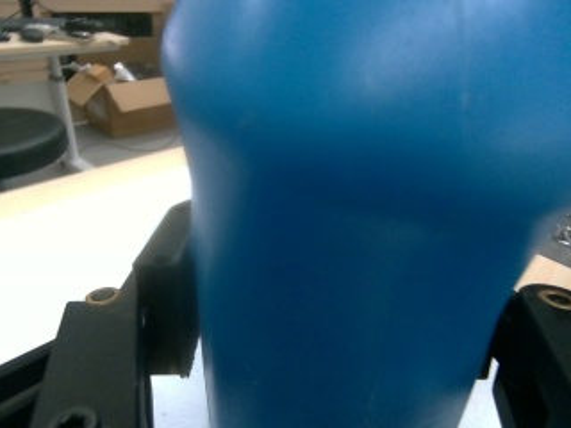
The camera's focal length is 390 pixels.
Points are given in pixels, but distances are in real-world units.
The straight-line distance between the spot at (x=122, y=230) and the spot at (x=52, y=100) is one hundred fifty centimetres.
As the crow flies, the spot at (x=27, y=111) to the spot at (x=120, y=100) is one hundred seven centimetres.
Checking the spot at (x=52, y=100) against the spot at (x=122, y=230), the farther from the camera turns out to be the spot at (x=52, y=100).
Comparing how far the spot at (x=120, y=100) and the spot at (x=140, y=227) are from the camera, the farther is the spot at (x=120, y=100).
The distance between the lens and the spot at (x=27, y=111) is ninety-six centimetres.
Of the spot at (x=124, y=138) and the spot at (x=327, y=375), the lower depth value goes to the spot at (x=327, y=375).
